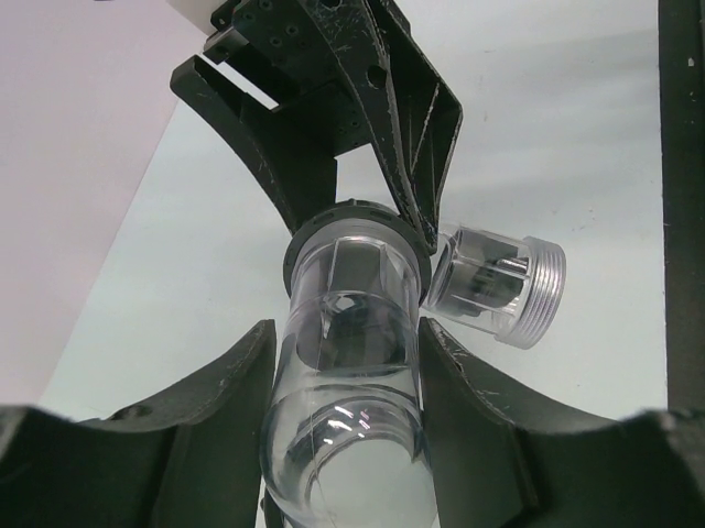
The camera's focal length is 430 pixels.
Of the spot at (310, 502) and the spot at (574, 278), the camera is farther from the spot at (574, 278).
The offset in depth of the spot at (28, 135) relative to the spot at (628, 265) is 19.0 centimetres.
When the spot at (150, 78) and the spot at (552, 18) are compared by distance to the camera, the closer is the spot at (552, 18).
The distance from the camera to the spot at (229, 413) is 7.8 centimetres.
